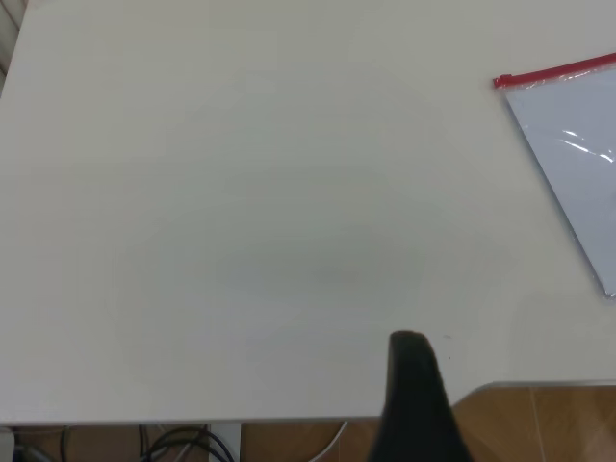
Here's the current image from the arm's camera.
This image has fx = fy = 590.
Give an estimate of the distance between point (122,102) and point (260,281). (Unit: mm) 235
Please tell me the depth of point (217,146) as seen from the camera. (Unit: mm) 552
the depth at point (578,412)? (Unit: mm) 1267
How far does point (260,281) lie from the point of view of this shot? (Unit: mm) 490
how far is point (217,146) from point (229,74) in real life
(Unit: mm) 87
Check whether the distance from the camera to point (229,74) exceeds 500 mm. yep
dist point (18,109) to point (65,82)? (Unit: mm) 51
